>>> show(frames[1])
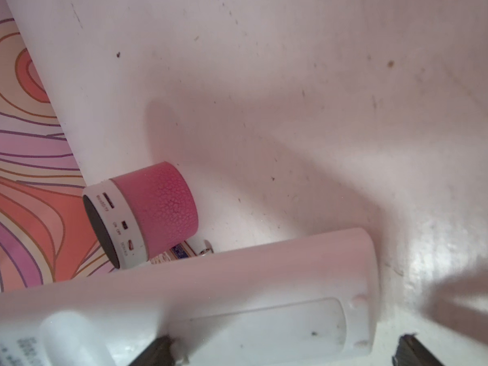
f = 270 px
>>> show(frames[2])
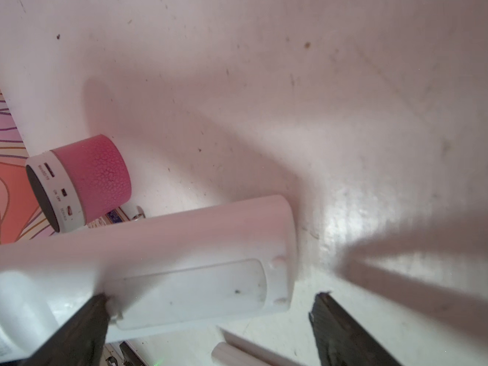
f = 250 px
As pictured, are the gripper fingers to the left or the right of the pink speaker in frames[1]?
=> Right
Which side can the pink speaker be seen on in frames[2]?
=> Left
